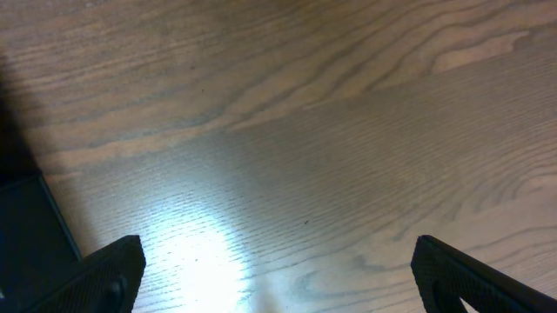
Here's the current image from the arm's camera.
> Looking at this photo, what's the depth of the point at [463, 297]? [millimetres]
71 millimetres.
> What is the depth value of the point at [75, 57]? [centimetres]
24 centimetres.
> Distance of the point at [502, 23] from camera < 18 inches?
Yep.
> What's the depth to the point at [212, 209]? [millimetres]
287 millimetres.
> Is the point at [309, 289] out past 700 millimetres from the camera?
Nope.
